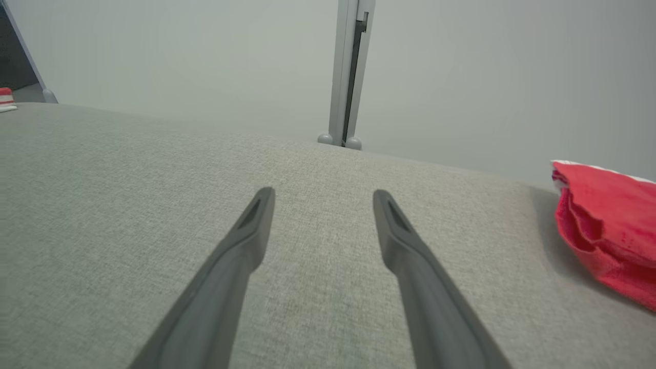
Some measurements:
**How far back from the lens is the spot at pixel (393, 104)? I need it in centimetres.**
53.2 cm

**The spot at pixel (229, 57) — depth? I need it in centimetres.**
55.9 cm

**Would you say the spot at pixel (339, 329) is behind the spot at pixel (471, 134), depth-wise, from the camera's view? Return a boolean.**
false

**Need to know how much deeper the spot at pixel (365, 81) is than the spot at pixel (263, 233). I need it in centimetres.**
43.4 cm

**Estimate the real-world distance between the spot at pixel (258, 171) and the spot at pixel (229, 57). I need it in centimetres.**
44.6 cm

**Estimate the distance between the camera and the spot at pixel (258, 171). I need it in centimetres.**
24.0 cm

